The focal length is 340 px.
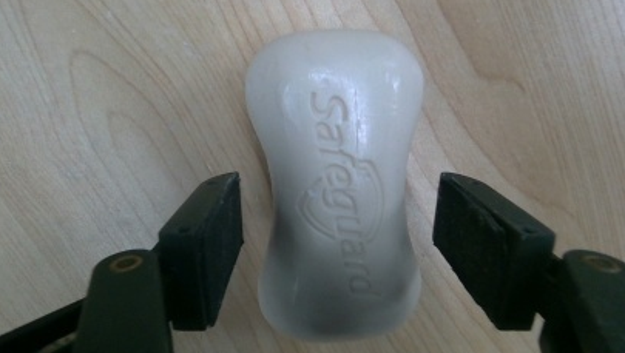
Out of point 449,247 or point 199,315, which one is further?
point 449,247

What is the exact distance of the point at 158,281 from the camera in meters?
0.059

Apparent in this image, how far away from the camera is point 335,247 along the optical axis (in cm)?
9.0

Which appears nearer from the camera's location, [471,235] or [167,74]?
[471,235]

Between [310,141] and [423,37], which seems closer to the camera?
[310,141]

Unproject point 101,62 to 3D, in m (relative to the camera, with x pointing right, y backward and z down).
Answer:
(-0.068, -0.108, -0.037)

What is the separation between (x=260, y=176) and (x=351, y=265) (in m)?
0.045

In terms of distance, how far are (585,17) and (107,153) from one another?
17.1 cm

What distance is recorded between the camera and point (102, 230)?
11.5 cm

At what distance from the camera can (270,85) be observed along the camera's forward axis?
0.290 ft

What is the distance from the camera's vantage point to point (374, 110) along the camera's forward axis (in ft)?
0.288

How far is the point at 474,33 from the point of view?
0.115m

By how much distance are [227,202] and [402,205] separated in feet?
0.158

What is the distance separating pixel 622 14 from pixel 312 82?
118 millimetres

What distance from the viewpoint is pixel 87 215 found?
4.48 inches

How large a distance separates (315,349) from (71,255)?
0.093 m

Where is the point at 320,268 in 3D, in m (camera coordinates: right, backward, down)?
(0.002, -0.091, 0.025)

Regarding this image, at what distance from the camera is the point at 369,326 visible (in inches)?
3.74

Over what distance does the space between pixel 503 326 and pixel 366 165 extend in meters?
0.047

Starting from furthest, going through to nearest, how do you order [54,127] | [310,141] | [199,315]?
[54,127] → [310,141] → [199,315]

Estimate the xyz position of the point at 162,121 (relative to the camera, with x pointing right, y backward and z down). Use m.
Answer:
(-0.050, -0.111, -0.018)

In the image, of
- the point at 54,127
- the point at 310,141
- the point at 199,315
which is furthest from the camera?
the point at 54,127

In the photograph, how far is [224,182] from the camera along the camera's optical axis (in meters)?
0.084
